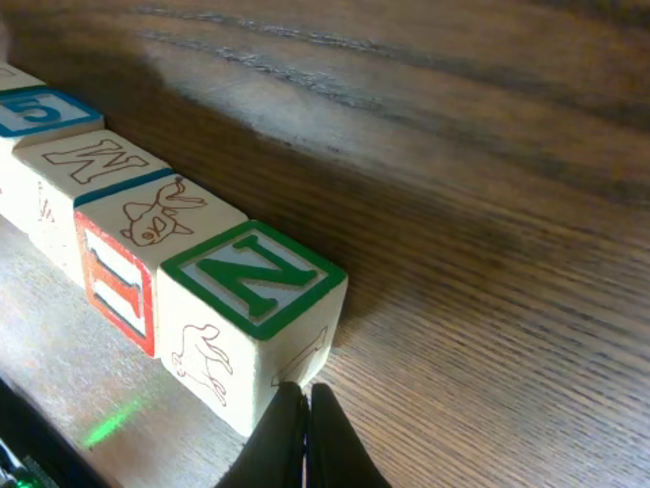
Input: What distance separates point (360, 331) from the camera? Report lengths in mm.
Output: 106 mm
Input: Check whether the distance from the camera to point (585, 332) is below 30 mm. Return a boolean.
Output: False
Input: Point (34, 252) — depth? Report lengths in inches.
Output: 8.4 in
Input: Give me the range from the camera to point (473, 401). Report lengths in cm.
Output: 9.6 cm
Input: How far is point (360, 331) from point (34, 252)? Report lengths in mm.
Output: 189 mm
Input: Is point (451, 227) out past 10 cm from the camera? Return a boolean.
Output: False
